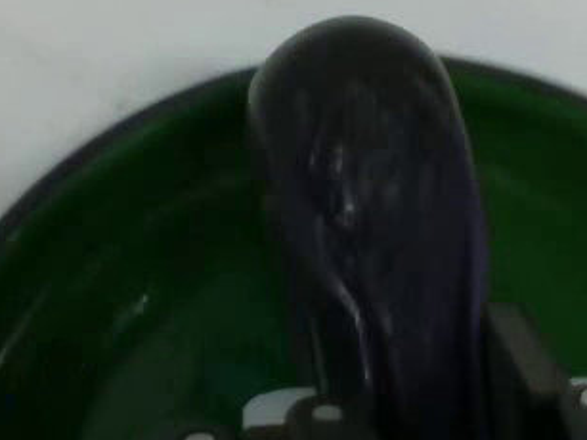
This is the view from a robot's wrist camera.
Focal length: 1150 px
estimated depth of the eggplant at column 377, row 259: 184 millimeters.
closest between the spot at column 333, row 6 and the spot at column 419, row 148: The spot at column 419, row 148.
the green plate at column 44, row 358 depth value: 254 millimeters.
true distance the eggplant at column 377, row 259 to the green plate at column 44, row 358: 101 millimeters.
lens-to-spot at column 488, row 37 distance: 281 millimeters.
